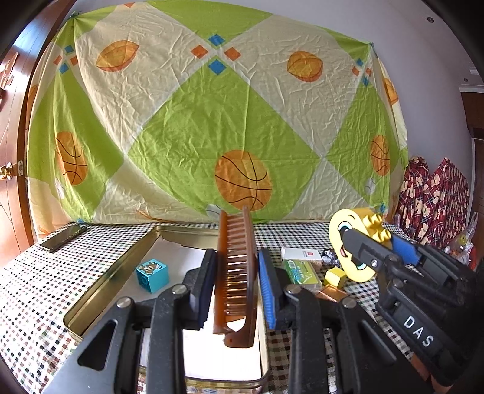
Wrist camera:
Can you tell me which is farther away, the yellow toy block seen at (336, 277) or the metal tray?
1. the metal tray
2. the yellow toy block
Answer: 1.
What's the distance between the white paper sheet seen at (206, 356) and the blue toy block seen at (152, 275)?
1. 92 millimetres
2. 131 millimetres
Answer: 2.
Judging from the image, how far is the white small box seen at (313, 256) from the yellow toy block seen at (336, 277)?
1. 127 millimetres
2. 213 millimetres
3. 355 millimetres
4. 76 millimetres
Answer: 4.
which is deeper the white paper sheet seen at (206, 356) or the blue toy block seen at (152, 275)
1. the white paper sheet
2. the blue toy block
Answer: 2.
